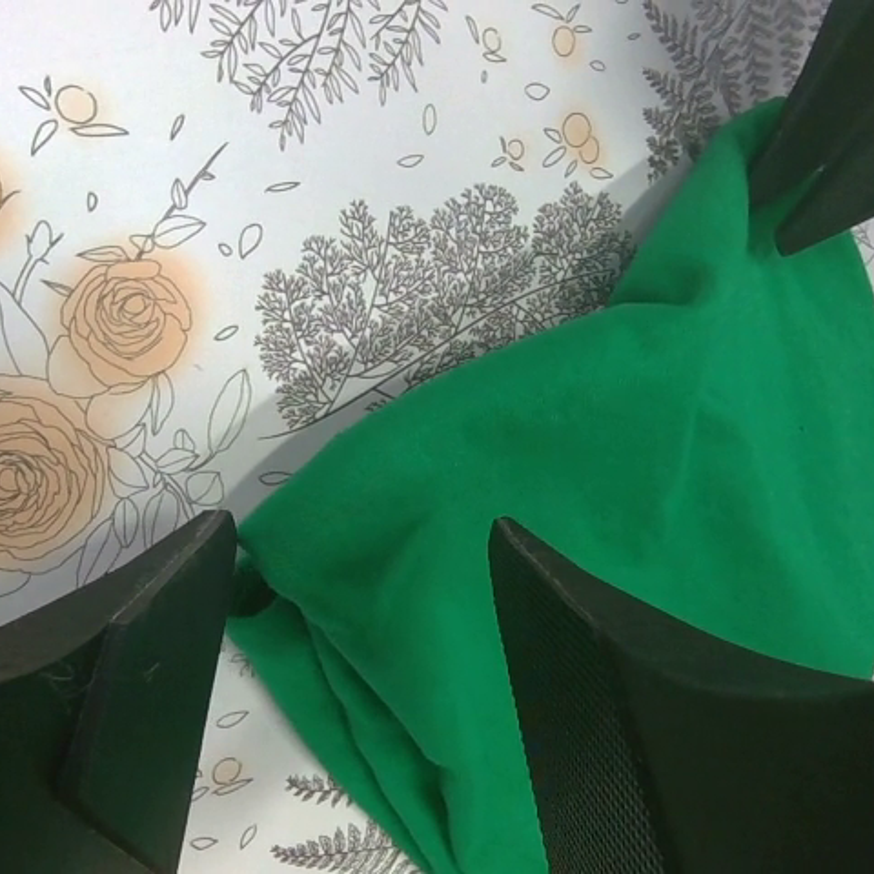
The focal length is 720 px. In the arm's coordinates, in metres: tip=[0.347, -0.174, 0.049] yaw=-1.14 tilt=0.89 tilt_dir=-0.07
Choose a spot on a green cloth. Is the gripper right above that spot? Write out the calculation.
Green cloth: pixel (707, 441)
Spot straight below the gripper: (328, 517)
Gap right in the picture ≈ 0.126 m
Gap up in the picture ≈ 0.011 m
Picture right, in the arm's axes = (cos(yaw), sin(yaw)) = (cos(-1.14), sin(-1.14)) = (0.418, -0.909)
Picture up, in the arm's axes = (-sin(yaw), cos(yaw)) = (0.909, 0.418)
Move = gap right × picture right + gap up × picture up = 0.126 × (0.418, -0.909) + 0.011 × (0.909, 0.418) = (0.063, -0.110) m
New position = tip + move = (0.347, -0.174) + (0.063, -0.110) = (0.410, -0.284) m
Length of the move = √(0.063² + (-0.110)²) = 0.127 m
Lined up (within 0.02 m)? 0.127 ≥ 0.02, so no
